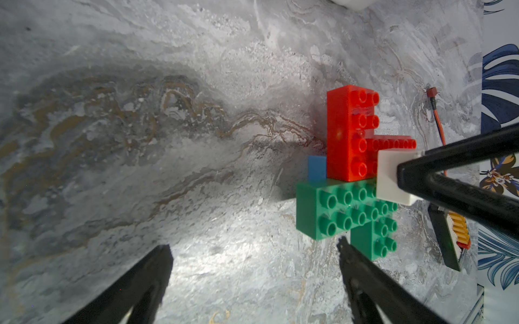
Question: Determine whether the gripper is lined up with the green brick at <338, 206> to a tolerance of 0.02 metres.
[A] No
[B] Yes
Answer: [A] No

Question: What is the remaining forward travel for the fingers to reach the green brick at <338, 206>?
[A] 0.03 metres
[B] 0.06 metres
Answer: [A] 0.03 metres

